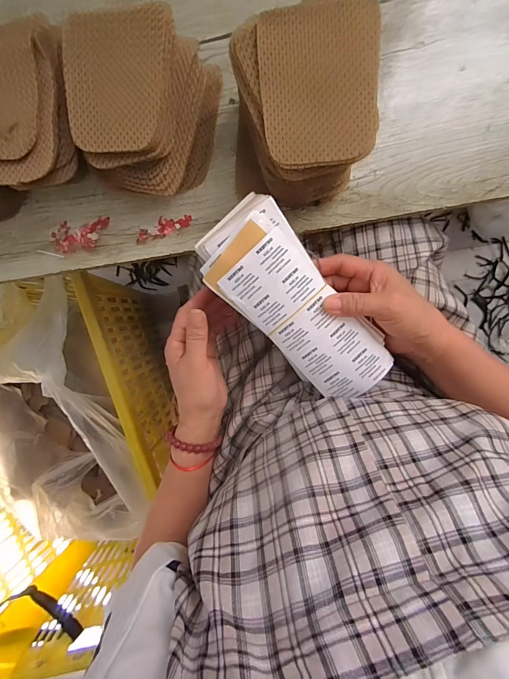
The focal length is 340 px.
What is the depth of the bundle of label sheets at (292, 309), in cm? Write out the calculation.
Endpoints: (221, 220), (362, 393)
True span ~ 21.4 cm
Span in pixels = sqrt((362 - 221)**2 + (393 - 220)**2) = 223 px
Distance from the camera = focal length * true span / span in pixels = 340 * 21.4 / 223 = 32.6 cm
